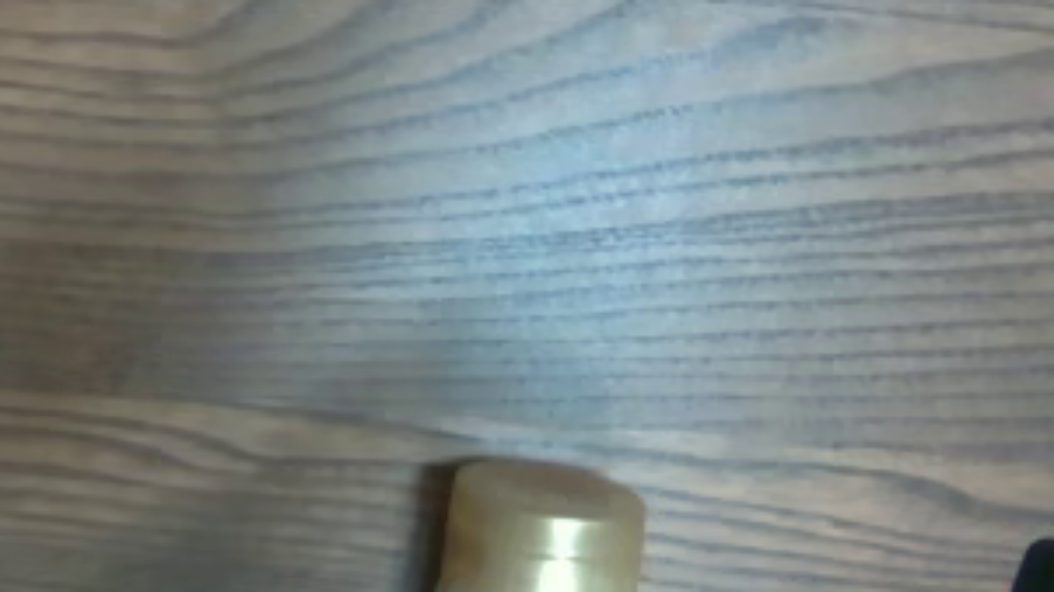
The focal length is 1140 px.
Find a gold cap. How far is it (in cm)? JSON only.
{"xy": [544, 527], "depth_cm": 26.0}
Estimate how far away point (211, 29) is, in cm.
31.0
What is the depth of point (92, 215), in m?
0.306
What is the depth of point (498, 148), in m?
0.311
